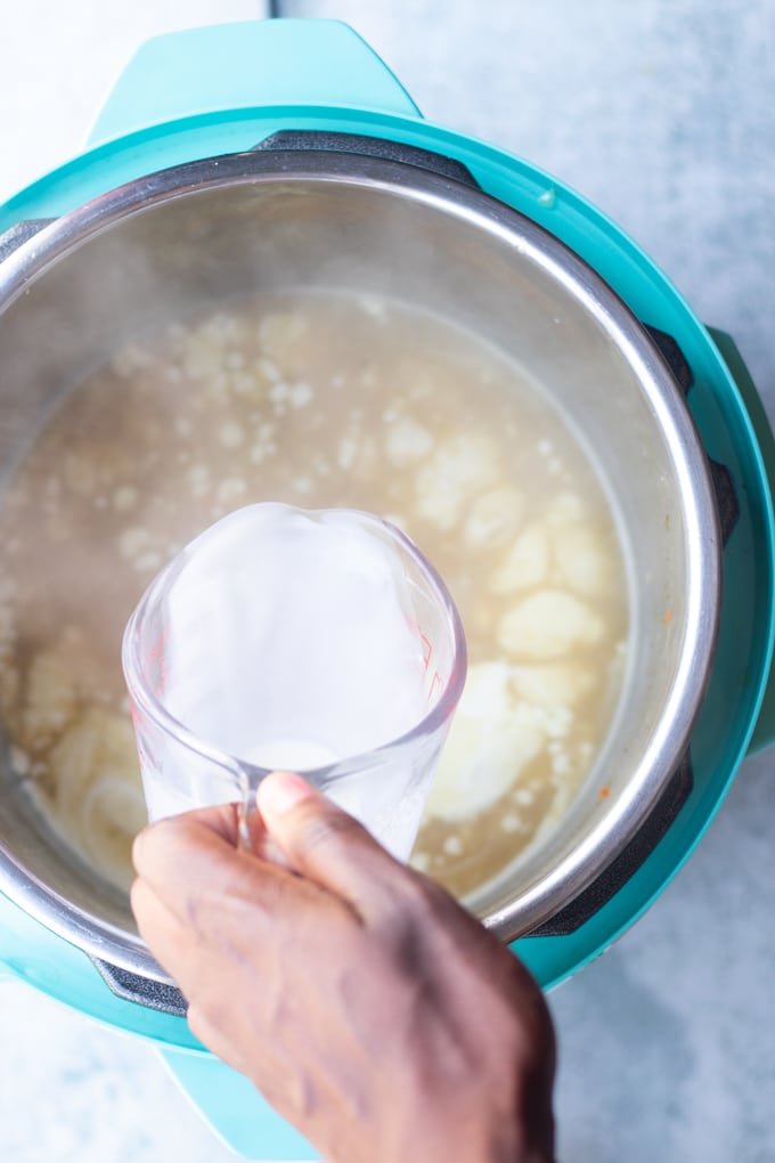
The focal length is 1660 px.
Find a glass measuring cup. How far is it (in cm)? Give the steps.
Pixel: (296, 667)
Edges: (122, 657), (464, 672)
Apparent span = √((464 − 122)² + (672 − 657)²) = 342 px
Real span ≈ 9.3 cm
Distance from the camera = focal length × real span ÷ apparent span = 1660 × 9.3 ÷ 342 = 45.1 cm
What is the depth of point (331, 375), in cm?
55.7
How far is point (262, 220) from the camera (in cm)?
51.7
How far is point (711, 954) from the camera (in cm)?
58.2
